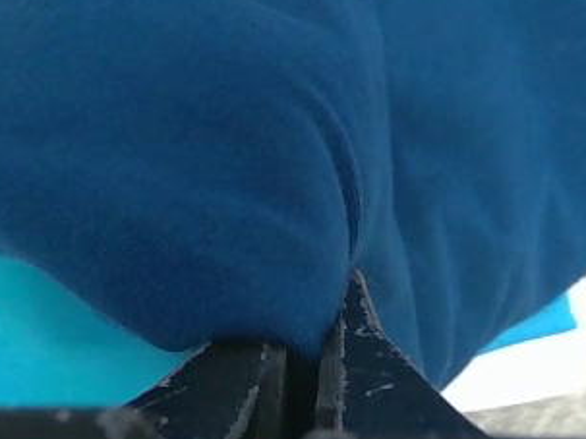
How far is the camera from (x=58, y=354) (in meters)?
0.218

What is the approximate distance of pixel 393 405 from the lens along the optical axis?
82mm

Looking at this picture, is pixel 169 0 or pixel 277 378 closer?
pixel 277 378

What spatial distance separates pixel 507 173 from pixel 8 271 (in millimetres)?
152

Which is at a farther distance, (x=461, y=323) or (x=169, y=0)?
(x=461, y=323)

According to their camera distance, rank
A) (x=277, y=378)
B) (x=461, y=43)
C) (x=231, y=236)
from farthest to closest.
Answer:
(x=461, y=43)
(x=231, y=236)
(x=277, y=378)

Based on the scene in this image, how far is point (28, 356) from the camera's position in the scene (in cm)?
21.7

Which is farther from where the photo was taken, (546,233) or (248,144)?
(546,233)

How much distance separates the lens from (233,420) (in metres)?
0.077

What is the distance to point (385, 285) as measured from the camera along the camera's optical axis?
191mm

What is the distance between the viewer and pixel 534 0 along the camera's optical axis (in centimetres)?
24.9

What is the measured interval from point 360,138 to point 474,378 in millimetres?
169

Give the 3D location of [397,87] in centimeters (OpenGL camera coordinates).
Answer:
(3.1, 3.8, -21.8)

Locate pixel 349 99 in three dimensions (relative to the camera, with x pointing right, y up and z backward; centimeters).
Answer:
(1.1, 2.4, -14.9)

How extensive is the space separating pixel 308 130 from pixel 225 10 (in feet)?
0.095

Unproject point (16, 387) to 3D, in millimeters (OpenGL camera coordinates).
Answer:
(-76, -47, -217)

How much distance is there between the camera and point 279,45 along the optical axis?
0.142m

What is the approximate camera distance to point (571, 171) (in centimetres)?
25.9

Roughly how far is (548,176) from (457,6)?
67 mm

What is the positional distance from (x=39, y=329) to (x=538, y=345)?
0.590 feet

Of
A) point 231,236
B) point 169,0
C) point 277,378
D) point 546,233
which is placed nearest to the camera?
point 277,378

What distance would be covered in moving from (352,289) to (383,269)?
0.059 metres

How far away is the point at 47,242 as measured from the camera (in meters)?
0.124
